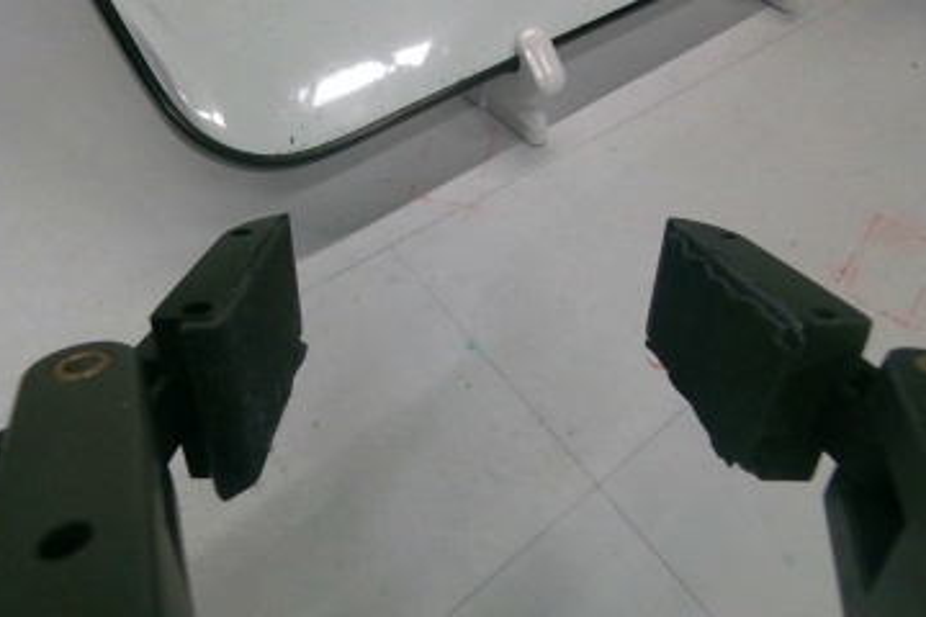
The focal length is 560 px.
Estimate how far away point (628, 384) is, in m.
0.16
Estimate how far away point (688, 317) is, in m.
0.10
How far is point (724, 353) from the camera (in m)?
0.09
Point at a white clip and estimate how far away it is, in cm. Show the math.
Location: (508, 96)
Edges: (503, 123), (558, 58)
Size in the image = √((558 − 503)² + (123 − 58)²) = 85 px
Physical size ≈ 3.1 cm
Depth = focal length × physical size ÷ size in the image = 560 × 3.1 ÷ 85 = 20.4 cm
